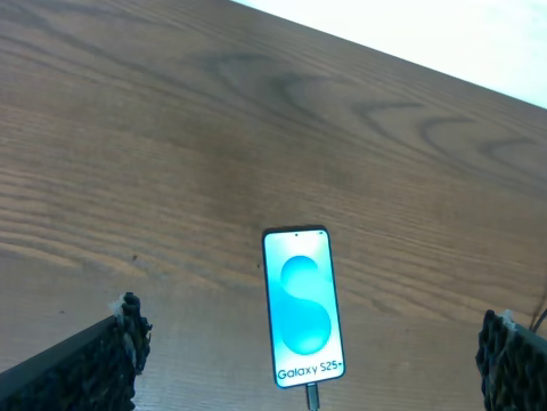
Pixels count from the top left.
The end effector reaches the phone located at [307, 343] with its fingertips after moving 1 centimeter to the left, 22 centimeters down and 21 centimeters forward.
